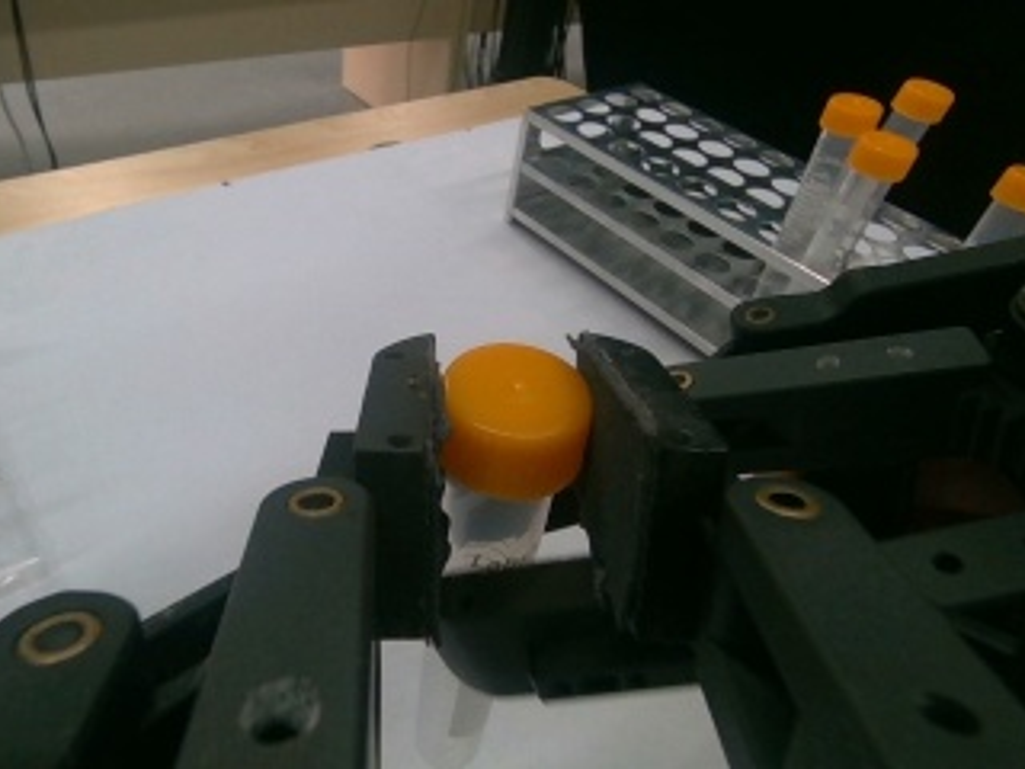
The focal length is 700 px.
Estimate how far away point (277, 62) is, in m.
2.383
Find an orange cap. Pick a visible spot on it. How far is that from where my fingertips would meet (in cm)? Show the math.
Where the fingertips would meet: pixel (493, 430), depth ~ 11.4 cm
Orange cap: pixel (517, 395), depth ~ 9.4 cm
Ahead = object depth - fingertip depth = 9.4 - 11.4 = -2.0 cm
Right of the fingertips ~ 0.2 cm
Down from the fingertips ~ -0.6 cm
Total distance = sqrt(ahead**2 + right**2 + down**2) = sqrt((-2.0)**2 + 0.2**2 + (-0.6)**2) = 2.1 cm
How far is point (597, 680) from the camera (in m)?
0.100
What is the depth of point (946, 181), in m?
0.940
